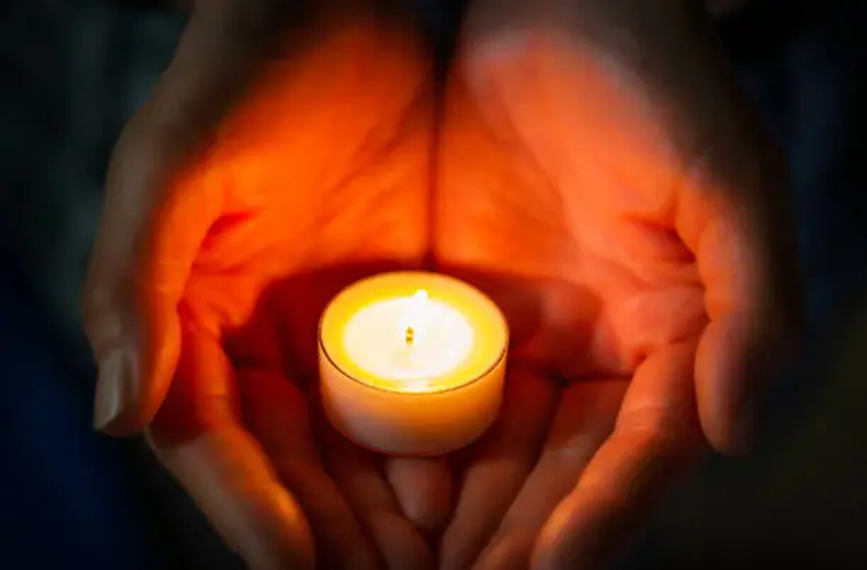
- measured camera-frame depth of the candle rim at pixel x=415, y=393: 12 in
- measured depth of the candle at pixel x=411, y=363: 13 in
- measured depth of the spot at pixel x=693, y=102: 13 in
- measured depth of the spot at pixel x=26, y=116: 16 in
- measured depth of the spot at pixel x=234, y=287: 13 in
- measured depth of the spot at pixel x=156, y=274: 12 in
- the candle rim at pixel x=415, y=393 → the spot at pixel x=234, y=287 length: 2 in
